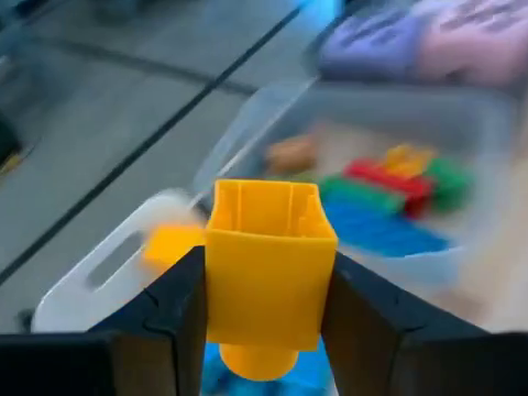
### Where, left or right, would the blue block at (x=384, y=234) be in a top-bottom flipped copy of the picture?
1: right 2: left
1

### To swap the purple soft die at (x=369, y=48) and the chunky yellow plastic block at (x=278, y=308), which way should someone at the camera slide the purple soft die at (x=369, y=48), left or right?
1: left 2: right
1

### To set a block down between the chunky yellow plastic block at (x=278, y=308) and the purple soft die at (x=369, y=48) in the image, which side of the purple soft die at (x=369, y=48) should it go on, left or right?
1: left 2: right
1

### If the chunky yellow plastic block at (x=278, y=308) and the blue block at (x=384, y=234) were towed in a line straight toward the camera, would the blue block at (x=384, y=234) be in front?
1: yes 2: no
2

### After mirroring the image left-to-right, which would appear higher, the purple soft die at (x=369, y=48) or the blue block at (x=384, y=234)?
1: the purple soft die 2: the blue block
1

